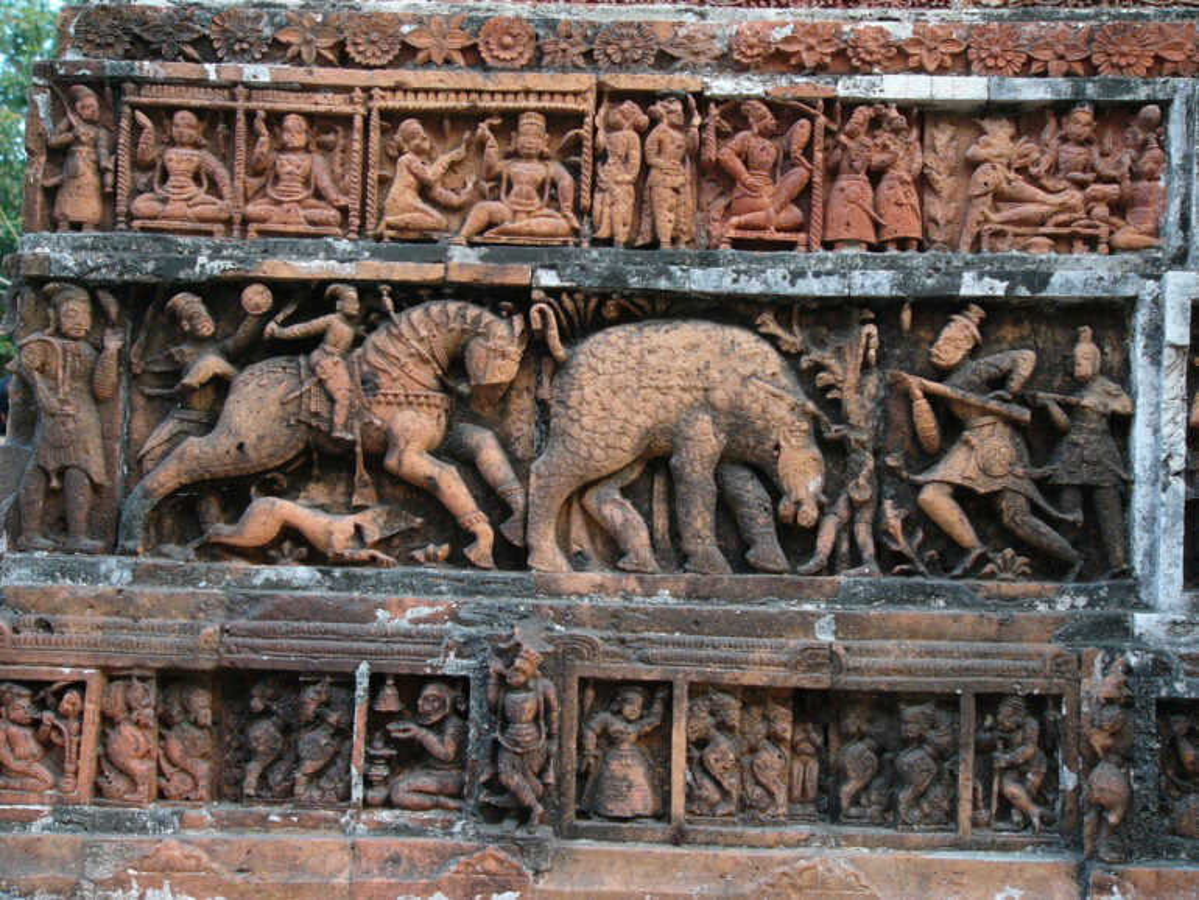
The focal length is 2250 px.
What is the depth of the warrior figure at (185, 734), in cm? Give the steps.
Edge pixels: (188, 682), (183, 800)
Real size ≈ 14.8 cm
Size in the image = √((188 − 183)² + (800 − 682)²) = 118 px
Depth = focal length × real size ÷ size in the image = 2250 × 14.8 ÷ 118 = 282.2 cm
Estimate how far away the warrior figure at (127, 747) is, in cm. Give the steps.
Edge pixels: (131, 677), (126, 802)
Real size ≈ 15.6 cm
Size in the image = √((131 − 126)² + (802 − 677)²) = 125 px
Depth = focal length × real size ÷ size in the image = 2250 × 15.6 ÷ 125 = 280.8 cm
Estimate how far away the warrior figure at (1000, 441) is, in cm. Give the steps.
Edge pixels: (974, 305), (1041, 553)
Real size ≈ 32.1 cm
Size in the image = √((1041 − 974)² + (553 − 305)²) = 257 px
Depth = focal length × real size ÷ size in the image = 2250 × 32.1 ÷ 257 = 281.0 cm
